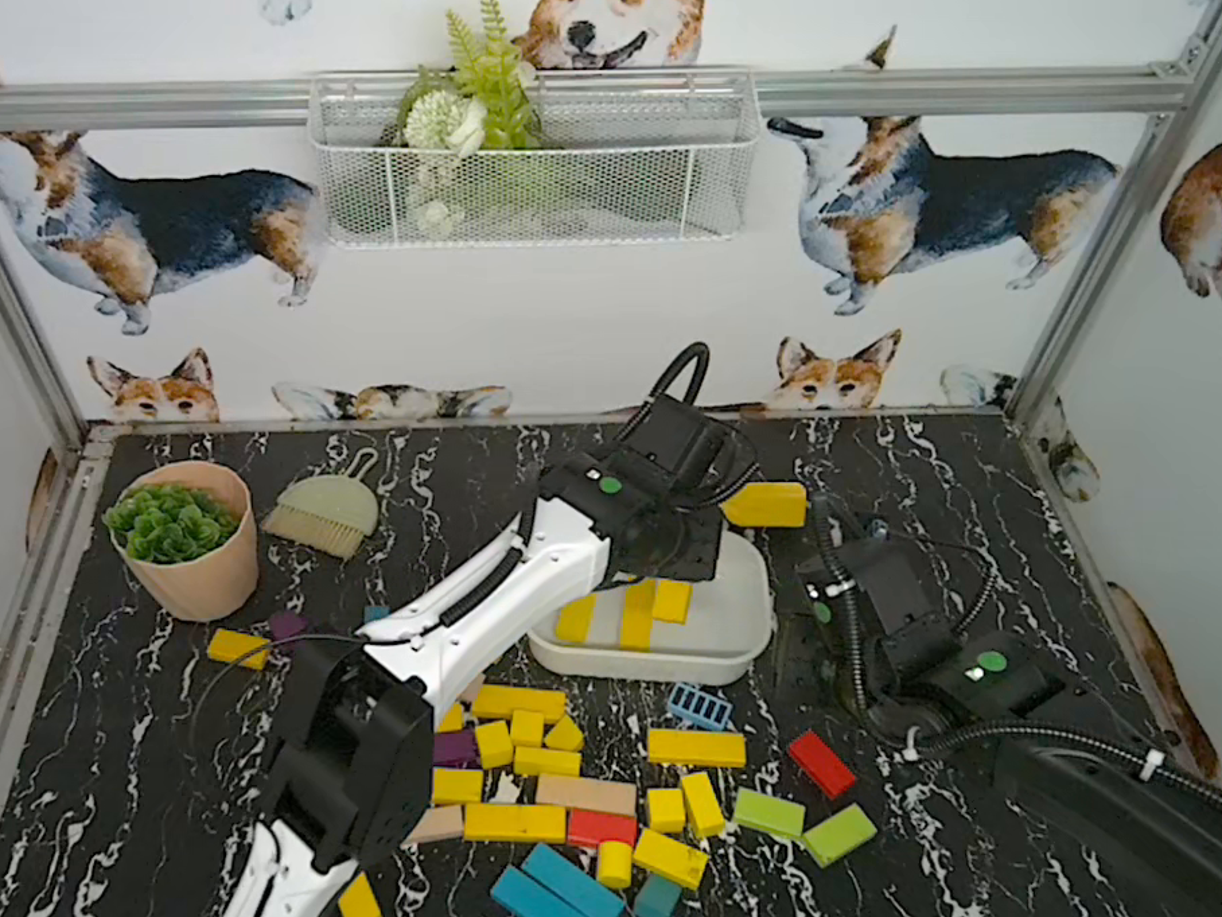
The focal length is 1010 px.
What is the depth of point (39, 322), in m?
1.15
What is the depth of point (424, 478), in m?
1.19
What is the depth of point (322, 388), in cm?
124.4
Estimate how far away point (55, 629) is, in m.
1.07
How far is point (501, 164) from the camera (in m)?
0.86
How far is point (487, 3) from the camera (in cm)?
79.9
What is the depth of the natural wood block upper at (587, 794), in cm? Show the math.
Edge pixels: (537, 788), (637, 800)
Real span: about 9.2 cm
Span in pixels = sqrt((637 - 537)^2 + (800 - 788)^2) = 101 px
Depth = focal length * real span / span in pixels = 1010 * 9.2 / 101 = 92.0 cm
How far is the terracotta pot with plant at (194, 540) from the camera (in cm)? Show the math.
Edge pixels: (136, 578), (252, 501)
Real span: about 13.3 cm
Span in pixels = sqrt((252 - 136)^2 + (578 - 501)^2) = 139 px
Depth = focal length * real span / span in pixels = 1010 * 13.3 / 139 = 96.6 cm
